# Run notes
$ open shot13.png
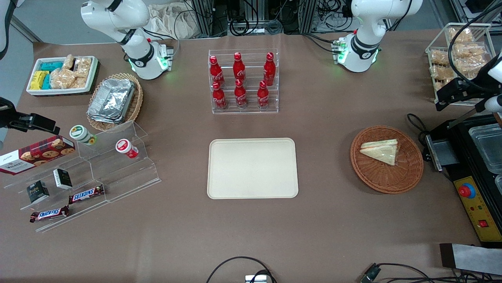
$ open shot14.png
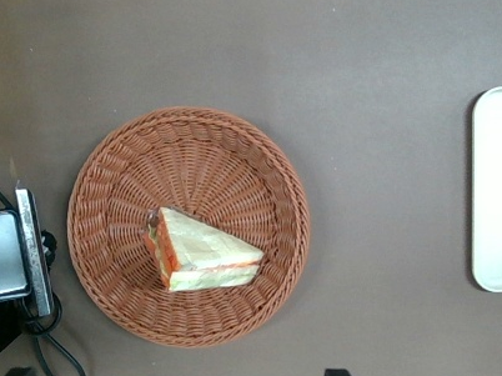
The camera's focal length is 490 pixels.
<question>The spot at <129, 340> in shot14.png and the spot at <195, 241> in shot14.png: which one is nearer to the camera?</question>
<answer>It looks like the spot at <195, 241> in shot14.png is nearer.</answer>
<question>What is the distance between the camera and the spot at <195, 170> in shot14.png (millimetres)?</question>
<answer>610 mm.</answer>
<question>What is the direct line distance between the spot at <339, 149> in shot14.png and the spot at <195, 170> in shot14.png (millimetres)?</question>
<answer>About 186 mm.</answer>
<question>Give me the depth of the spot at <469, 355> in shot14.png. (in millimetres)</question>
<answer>Around 665 mm.</answer>
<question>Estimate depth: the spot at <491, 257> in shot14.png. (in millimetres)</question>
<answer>It's roughly 653 mm from the lens.</answer>
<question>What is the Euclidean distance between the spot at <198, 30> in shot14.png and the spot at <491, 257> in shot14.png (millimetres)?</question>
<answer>That's roughly 482 mm.</answer>
